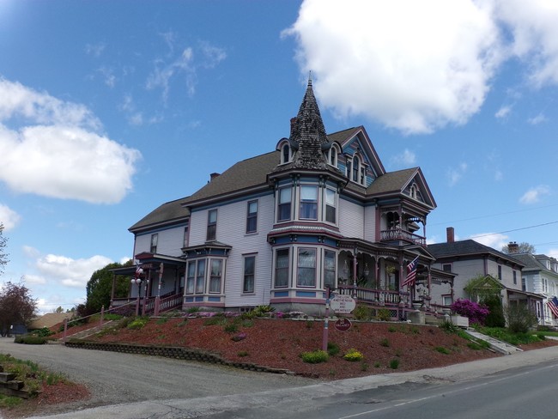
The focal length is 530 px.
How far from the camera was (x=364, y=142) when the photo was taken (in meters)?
33.5

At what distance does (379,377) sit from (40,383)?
10.7m

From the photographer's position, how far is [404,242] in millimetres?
30875

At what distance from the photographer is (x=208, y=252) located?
3117 centimetres

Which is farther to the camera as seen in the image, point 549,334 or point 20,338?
point 549,334

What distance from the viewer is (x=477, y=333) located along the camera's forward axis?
29.8 metres

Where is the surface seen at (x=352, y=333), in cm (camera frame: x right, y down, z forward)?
(316, 534, 2275)

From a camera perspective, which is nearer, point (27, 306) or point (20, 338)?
point (20, 338)

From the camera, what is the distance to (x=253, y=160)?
3700 centimetres

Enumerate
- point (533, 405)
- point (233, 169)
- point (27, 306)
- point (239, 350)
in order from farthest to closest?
point (27, 306) → point (233, 169) → point (239, 350) → point (533, 405)

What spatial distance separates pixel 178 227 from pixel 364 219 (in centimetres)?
1384

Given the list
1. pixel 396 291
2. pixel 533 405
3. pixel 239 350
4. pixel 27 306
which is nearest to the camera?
pixel 533 405

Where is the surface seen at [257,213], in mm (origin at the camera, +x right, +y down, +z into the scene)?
(-1275, 225, 30766)

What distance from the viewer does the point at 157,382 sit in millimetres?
15750

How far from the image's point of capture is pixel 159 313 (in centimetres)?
3183

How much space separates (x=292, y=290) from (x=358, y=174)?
382 inches

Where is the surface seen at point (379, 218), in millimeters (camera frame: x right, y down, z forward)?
(6087, 544, 31875)

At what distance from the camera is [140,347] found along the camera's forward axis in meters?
25.1

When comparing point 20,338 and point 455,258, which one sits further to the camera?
point 455,258

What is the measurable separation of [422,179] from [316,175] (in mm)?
9310

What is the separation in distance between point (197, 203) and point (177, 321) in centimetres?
906

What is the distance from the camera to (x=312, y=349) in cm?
2094

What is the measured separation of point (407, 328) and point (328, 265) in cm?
510
